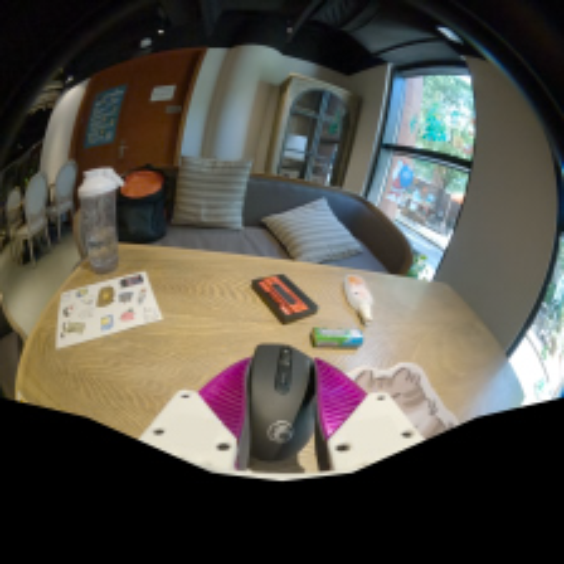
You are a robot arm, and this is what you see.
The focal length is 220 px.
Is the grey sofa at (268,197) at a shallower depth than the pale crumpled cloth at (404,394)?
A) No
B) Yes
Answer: A)
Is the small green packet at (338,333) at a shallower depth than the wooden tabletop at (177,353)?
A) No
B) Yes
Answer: A)
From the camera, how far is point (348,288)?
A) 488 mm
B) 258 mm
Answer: A)
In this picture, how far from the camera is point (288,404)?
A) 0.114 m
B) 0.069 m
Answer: A)
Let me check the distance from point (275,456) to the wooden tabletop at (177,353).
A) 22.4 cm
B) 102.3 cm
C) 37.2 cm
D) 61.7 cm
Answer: A)
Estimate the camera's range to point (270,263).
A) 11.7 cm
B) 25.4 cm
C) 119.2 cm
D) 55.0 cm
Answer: D)
